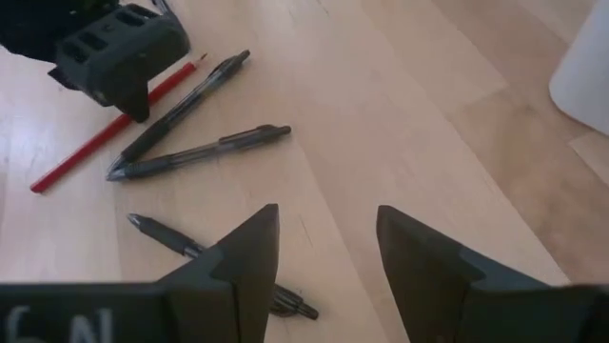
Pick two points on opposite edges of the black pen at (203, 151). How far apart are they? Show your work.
Physical size ≈ 14.2 cm
Edges: (106, 179), (290, 127)
Apparent size = √((290 − 106)² + (179 − 127)²) = 191 px
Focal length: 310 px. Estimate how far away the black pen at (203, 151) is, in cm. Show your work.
Distance = focal length × physical size / apparent size = 310 × 14.2 / 191 = 23.0 cm
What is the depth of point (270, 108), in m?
0.228
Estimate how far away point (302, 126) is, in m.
0.216
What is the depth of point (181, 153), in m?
0.221
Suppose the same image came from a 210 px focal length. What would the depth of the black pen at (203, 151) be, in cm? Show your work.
Distance = focal length × physical size / apparent size = 210 × 14.2 / 191 = 15.6 cm
